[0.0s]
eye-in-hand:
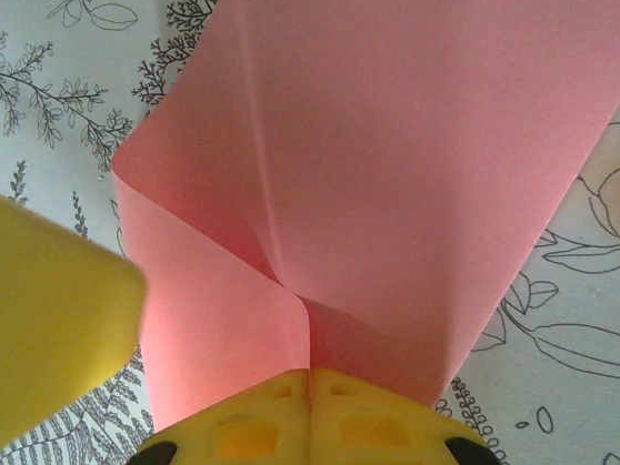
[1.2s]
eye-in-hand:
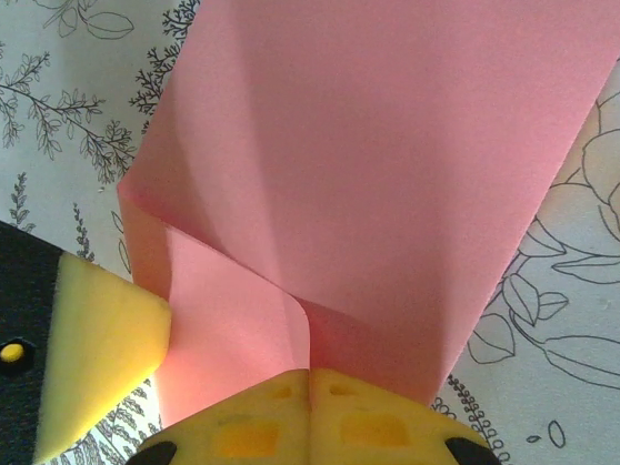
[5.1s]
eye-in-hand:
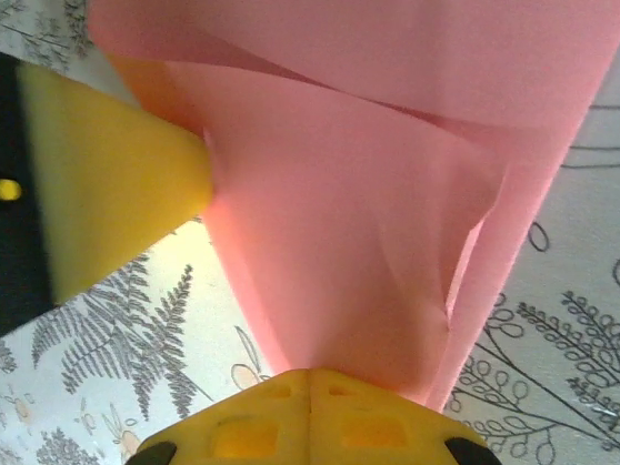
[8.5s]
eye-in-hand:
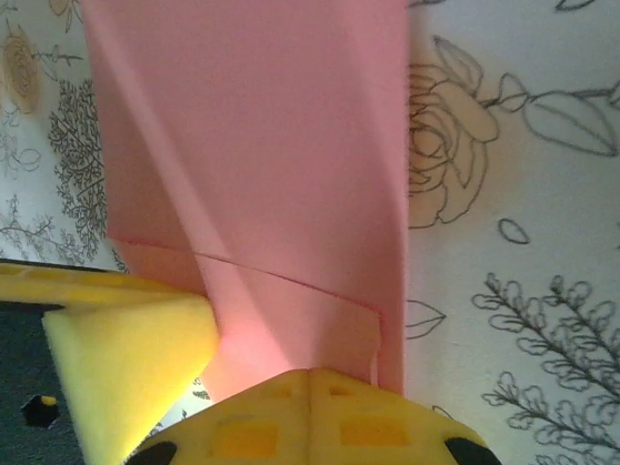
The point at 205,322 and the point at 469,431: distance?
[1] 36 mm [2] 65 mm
2
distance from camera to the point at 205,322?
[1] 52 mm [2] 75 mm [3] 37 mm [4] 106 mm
4
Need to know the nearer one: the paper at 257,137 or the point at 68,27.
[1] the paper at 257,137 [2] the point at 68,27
1
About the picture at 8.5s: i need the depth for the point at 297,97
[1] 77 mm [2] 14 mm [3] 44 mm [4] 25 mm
1
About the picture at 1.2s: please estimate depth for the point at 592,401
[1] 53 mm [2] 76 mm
2
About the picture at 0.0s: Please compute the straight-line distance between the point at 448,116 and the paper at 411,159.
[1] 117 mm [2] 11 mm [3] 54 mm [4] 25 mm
2
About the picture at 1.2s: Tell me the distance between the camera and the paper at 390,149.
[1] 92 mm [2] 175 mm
1
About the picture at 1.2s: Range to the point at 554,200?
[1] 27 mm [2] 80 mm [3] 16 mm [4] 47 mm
2
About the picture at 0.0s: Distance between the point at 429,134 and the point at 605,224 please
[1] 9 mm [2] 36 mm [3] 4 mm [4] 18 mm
2
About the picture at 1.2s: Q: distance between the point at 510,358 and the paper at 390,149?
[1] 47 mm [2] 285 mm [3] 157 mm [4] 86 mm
1
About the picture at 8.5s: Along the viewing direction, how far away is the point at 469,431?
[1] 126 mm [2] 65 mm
2
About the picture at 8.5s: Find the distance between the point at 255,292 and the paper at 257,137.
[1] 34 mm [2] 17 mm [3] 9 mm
1
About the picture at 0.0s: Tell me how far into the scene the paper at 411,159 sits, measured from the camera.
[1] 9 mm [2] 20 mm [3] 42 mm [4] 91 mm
4
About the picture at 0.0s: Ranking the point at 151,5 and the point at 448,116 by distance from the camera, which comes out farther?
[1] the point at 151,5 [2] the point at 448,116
1
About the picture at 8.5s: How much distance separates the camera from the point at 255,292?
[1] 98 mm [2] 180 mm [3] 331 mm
1
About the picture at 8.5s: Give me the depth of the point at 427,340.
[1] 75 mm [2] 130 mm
1
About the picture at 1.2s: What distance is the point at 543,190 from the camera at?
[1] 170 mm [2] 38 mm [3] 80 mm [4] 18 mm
3
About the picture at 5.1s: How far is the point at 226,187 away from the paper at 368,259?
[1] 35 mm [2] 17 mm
1
